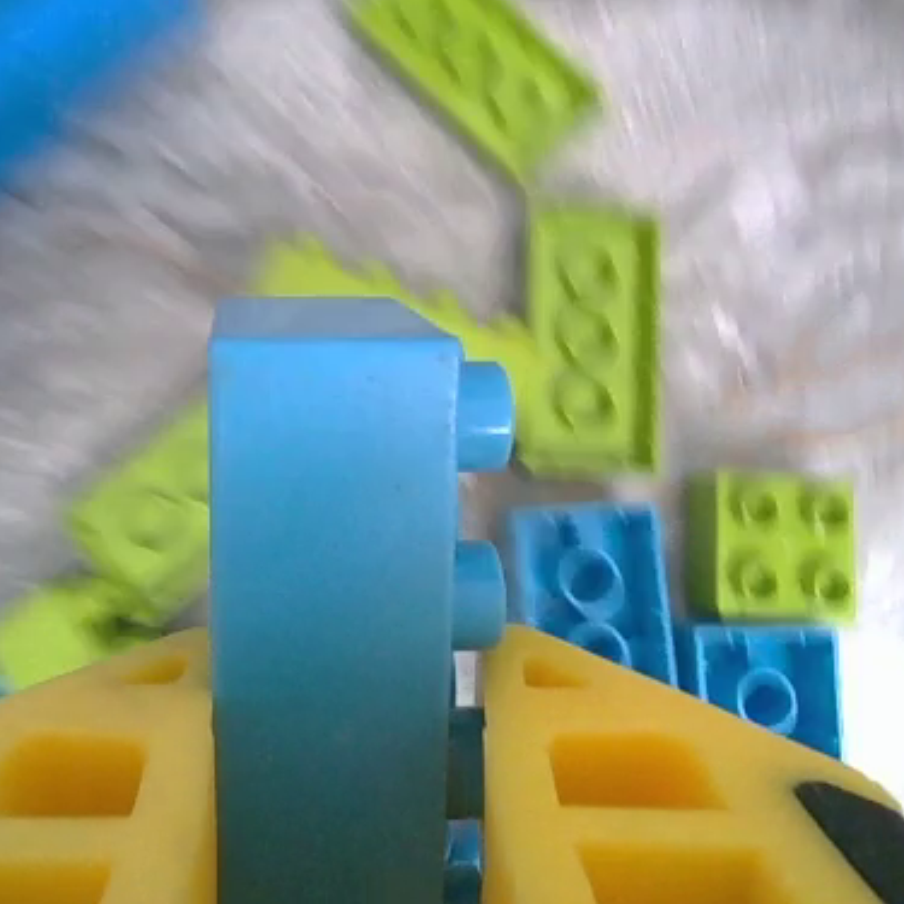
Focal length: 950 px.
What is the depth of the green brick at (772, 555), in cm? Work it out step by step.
True span: about 3.2 cm
Endpoints: (772, 473), (772, 620)
Span in the image = 620 - 473 = 147 px
Depth = focal length * true span / span in the image = 950 * 3.2 / 147 = 20.7 cm
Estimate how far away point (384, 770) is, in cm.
7.5
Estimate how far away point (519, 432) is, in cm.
22.2
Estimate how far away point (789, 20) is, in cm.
25.3
